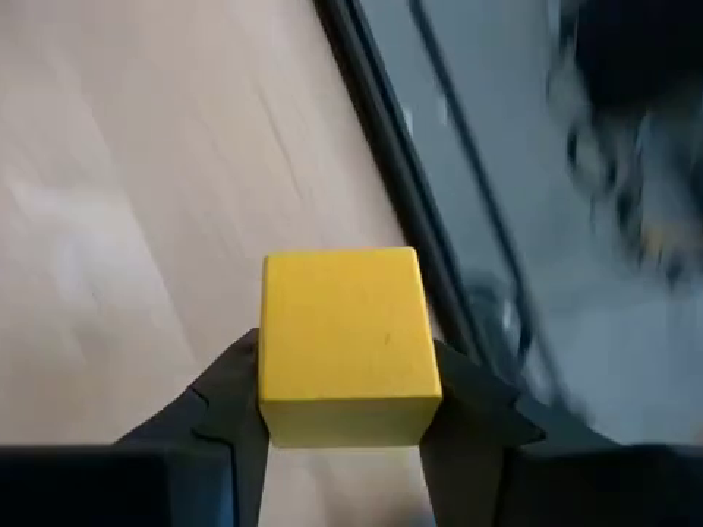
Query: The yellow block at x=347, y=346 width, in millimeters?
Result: 30 millimeters
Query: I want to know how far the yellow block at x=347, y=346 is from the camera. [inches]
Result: 3.1 inches
